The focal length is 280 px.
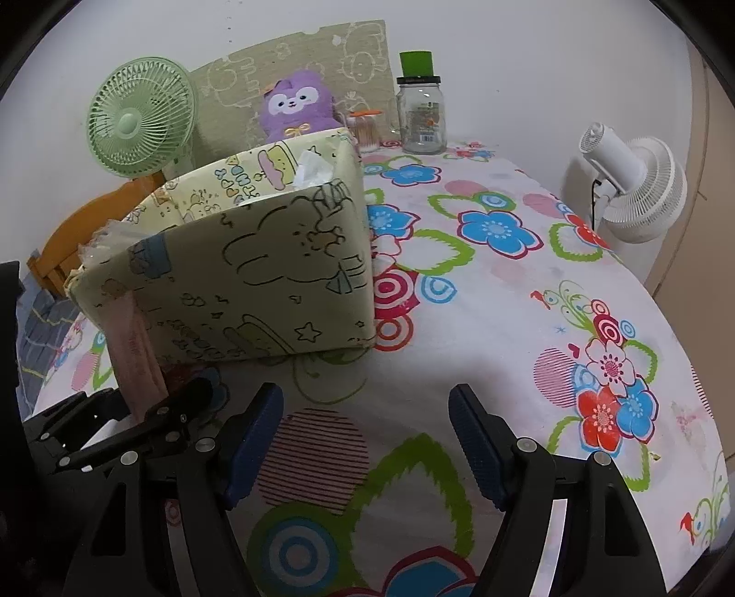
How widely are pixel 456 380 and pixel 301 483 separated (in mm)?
94

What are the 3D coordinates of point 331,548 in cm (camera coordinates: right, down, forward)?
(-1.5, 10.1, 9.1)

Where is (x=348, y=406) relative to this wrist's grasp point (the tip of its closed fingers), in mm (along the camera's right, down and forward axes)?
(-10, 11, 10)

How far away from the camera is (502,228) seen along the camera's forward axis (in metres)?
0.230

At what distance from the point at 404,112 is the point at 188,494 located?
50.0cm

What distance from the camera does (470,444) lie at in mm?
88

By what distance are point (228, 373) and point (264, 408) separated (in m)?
0.084

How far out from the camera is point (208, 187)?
0.696ft

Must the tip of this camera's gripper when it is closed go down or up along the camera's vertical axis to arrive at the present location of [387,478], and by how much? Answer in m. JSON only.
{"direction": "down", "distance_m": 0.037}

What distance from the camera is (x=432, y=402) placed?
0.134 metres

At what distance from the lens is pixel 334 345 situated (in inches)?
6.06

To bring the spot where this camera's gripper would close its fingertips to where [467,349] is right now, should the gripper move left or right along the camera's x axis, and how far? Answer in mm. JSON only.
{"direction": "right", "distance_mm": 57}

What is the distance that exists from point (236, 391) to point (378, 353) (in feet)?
0.290

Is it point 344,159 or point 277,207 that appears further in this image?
point 344,159

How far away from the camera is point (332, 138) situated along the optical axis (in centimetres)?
19.7

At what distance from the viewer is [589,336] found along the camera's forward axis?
14.0 cm

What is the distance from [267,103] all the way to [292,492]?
1.802 ft

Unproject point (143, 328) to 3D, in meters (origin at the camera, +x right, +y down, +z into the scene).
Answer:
(-0.122, 0.008, 0.120)

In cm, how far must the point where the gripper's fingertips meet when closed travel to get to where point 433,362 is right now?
4.3

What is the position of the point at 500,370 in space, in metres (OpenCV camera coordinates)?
(0.073, 0.030, 0.139)

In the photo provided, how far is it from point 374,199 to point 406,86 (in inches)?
9.43

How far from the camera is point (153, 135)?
27.2cm

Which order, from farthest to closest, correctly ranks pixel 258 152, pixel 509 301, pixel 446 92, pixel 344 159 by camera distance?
1. pixel 446 92
2. pixel 258 152
3. pixel 509 301
4. pixel 344 159

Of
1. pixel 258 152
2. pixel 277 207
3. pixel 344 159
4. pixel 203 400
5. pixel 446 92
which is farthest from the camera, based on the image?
pixel 446 92

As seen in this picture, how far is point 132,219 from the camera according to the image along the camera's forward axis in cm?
16.8

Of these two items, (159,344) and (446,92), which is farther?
(446,92)

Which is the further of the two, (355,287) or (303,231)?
(355,287)
